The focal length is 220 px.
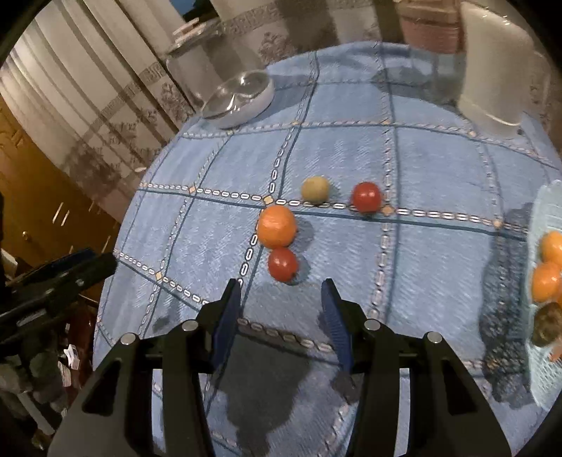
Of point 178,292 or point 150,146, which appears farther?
point 150,146

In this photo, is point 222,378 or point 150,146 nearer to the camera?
point 222,378

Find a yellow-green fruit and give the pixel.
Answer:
(315,190)

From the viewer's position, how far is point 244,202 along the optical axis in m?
0.25

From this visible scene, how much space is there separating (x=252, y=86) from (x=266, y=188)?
0.23 metres

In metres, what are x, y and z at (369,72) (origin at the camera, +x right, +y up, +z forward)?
(0.161, 0.279, 0.284)

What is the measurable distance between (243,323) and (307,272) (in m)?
0.08

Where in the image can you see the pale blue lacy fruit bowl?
[548,211]

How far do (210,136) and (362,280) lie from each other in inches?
13.69

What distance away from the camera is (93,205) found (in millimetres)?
1227

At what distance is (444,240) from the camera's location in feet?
0.49

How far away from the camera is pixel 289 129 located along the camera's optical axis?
282 mm

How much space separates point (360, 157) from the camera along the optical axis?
0.22m

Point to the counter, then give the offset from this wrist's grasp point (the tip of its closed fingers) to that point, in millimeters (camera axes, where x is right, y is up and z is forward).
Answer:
(351,147), offset (83, 131, 97)

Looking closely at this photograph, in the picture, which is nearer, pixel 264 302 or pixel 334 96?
pixel 264 302

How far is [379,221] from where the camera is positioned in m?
0.18

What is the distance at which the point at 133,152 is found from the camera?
81.0 cm

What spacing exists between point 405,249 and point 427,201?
0.182 feet

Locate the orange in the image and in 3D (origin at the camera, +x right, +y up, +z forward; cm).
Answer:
(276, 225), at (-0.2, 0.4, 18.4)

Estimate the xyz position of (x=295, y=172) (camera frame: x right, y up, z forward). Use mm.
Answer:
(19, 66, 241)

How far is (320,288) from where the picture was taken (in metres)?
0.18
